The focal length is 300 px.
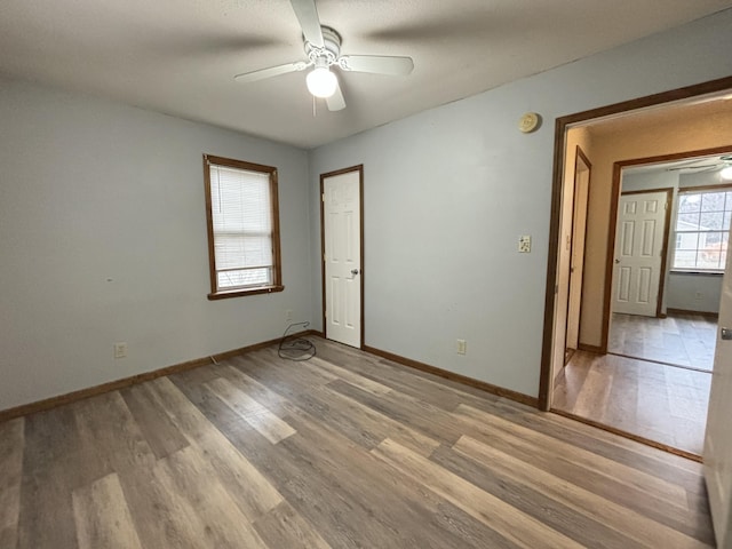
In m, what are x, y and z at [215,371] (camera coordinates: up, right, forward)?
(-0.96, -1.50, 2.97)

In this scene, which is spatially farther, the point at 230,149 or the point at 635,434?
the point at 230,149

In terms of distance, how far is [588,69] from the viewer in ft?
6.29

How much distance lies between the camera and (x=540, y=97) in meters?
2.11

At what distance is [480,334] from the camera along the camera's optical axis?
253 cm

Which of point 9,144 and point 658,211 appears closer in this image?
point 9,144

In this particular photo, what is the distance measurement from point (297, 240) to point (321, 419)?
7.67 ft

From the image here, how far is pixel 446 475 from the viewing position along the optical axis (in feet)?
5.37

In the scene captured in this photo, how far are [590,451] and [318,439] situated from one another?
167cm

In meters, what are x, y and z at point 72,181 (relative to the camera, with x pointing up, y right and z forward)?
(0.73, -2.29, 2.33)

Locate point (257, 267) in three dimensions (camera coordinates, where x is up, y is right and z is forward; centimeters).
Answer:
(9, -128, 354)

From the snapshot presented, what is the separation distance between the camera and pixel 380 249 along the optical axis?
10.5ft

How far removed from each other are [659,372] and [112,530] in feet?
13.8

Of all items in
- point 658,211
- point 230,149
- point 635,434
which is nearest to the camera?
point 635,434

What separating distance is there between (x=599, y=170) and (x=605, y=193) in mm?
270

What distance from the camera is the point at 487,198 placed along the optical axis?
240 cm

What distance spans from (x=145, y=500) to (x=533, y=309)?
8.62ft

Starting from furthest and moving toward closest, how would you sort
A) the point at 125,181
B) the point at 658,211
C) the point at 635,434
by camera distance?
the point at 658,211, the point at 125,181, the point at 635,434

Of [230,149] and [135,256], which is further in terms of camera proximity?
[230,149]

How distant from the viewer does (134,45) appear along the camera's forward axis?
1.74m

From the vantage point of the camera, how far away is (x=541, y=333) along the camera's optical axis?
222 cm

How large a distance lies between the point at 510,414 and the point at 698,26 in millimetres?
2518

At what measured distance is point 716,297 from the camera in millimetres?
4855
